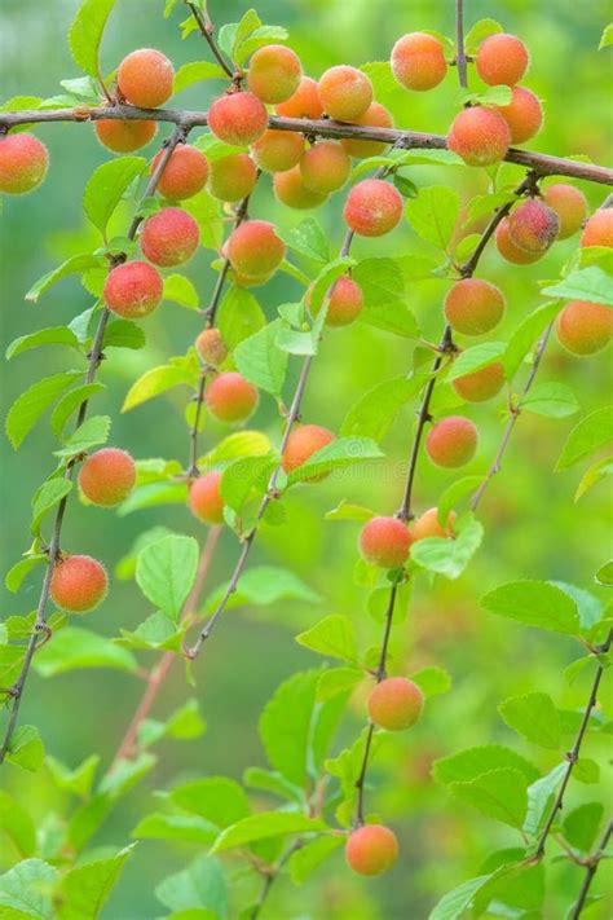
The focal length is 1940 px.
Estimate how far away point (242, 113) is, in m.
0.447
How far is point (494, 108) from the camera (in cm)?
45.7
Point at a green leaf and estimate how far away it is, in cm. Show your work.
Location: (265, 828)
Edges: (215, 841), (321, 821)
Size in the image = sqrt((321 - 215)^2 + (841 - 821)^2) = 108 px
Actual size ≈ 2.8 cm
Distance from the camera = focal length * actual size / size in the image = 1940 * 2.8 / 108 = 50.3 cm
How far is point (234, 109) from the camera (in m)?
0.447
